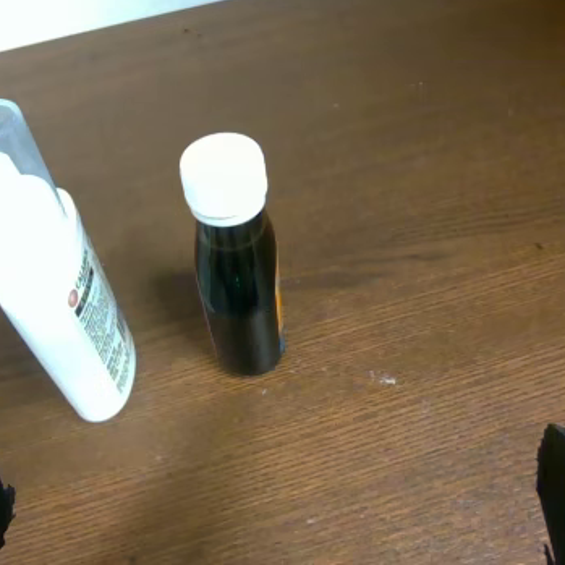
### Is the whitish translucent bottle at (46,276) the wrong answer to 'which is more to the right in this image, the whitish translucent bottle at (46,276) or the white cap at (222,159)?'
yes

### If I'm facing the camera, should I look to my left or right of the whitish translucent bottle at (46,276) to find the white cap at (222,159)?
left

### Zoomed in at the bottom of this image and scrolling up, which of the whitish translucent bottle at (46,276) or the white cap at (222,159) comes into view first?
the whitish translucent bottle

